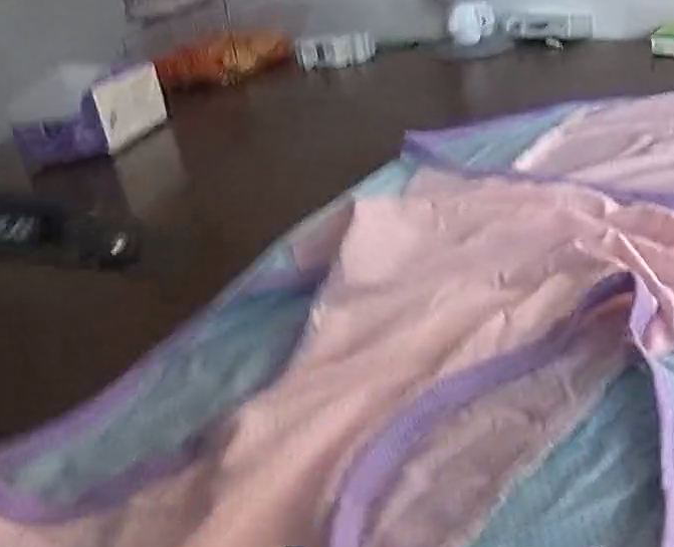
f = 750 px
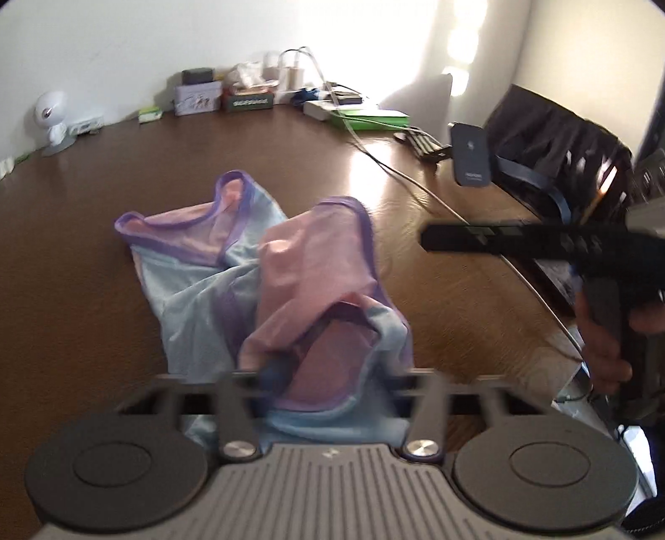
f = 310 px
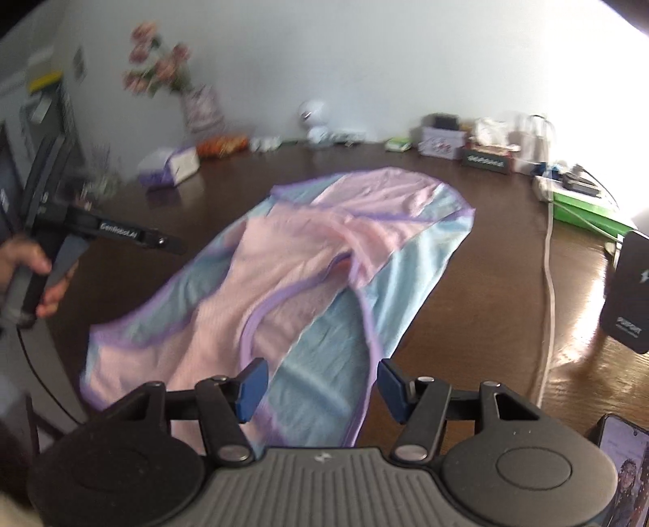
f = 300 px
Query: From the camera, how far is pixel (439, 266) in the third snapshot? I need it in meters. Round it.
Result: Roughly 0.30 metres.
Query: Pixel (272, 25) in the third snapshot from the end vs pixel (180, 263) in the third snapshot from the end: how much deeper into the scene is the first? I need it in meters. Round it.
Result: Roughly 0.54 metres.
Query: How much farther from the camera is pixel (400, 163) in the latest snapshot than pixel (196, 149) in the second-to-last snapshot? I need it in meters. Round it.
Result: 0.15 metres.
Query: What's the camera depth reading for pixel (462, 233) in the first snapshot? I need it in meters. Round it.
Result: Roughly 0.38 metres.
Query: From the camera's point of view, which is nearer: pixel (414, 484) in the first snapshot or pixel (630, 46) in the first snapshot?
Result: Pixel (414, 484) in the first snapshot.
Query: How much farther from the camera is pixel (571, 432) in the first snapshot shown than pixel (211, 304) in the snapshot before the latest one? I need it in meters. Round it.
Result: 0.05 metres.
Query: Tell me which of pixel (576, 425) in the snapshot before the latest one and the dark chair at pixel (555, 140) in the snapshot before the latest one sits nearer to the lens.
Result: Pixel (576, 425) in the snapshot before the latest one.
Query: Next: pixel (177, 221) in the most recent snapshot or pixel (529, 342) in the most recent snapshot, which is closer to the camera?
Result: Pixel (529, 342) in the most recent snapshot.
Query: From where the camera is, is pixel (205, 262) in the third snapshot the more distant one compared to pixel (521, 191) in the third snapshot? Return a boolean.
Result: False
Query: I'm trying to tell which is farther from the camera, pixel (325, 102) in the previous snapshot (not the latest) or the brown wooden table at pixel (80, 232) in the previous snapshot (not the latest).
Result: Pixel (325, 102) in the previous snapshot (not the latest).
